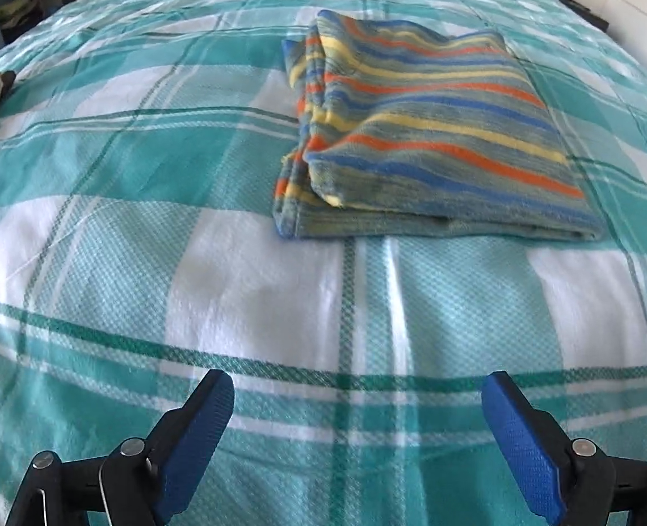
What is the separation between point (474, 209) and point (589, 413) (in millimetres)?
114

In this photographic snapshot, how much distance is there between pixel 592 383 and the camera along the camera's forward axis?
11.7 cm

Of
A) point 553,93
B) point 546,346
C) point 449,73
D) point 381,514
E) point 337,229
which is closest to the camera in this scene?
point 381,514

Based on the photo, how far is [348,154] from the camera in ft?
0.555

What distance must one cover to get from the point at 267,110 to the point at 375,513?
0.234m

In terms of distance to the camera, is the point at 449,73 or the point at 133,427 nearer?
the point at 133,427

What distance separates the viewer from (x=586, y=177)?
0.196 meters

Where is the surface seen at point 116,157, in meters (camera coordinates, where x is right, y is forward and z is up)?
(-0.138, 0.194, 0.070)

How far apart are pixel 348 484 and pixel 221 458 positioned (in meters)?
0.047

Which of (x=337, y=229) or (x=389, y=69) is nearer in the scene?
(x=337, y=229)

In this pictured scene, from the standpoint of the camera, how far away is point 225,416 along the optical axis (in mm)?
97

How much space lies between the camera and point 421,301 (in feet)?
0.472

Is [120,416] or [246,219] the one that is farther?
[246,219]

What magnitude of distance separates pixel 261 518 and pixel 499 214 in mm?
174

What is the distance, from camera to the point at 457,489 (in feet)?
0.329

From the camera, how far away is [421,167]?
16.7 centimetres

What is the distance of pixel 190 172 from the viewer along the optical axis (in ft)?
0.609

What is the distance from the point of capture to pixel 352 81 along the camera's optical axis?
22.3cm

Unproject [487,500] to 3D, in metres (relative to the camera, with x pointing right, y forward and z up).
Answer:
(0.058, 0.096, -0.088)

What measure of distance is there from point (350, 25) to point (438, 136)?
0.176m

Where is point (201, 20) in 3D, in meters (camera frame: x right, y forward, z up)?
(-0.158, 0.337, 0.297)

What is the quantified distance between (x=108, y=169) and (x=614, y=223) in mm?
333

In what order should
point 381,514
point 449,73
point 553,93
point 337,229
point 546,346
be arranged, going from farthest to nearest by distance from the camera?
point 553,93
point 449,73
point 337,229
point 546,346
point 381,514
